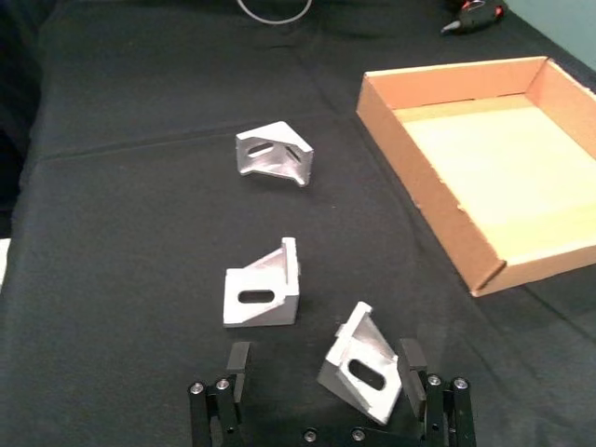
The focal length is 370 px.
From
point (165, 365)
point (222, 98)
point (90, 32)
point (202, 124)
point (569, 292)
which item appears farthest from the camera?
point (90, 32)

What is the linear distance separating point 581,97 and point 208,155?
341 millimetres

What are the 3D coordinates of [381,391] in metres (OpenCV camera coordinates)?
(0.044, 0.087, 0.190)

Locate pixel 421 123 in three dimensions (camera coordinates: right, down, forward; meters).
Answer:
(0.116, -0.094, 0.341)

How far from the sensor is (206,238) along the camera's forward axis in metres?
0.24

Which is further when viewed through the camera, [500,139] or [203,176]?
[500,139]

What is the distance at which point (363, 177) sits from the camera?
0.957ft

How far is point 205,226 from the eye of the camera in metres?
0.25

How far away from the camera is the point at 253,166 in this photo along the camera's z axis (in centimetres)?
28.1

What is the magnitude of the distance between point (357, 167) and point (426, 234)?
7.8cm

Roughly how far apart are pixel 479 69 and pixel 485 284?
0.23m

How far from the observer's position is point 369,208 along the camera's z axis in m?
0.27

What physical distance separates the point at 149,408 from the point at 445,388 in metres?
0.14

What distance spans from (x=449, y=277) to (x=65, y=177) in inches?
11.05

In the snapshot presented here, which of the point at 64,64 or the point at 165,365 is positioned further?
the point at 64,64

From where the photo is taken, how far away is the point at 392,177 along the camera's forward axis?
11.58 inches

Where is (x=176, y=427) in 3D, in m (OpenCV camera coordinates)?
(-0.059, 0.100, 0.178)

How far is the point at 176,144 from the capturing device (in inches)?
11.67

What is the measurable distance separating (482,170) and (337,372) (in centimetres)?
22.9

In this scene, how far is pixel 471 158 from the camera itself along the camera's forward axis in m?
0.32

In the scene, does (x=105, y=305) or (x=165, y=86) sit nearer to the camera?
(x=105, y=305)

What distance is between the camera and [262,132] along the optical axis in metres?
0.26

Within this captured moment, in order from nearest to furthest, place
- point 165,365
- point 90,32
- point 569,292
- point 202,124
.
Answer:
point 165,365 < point 569,292 < point 202,124 < point 90,32
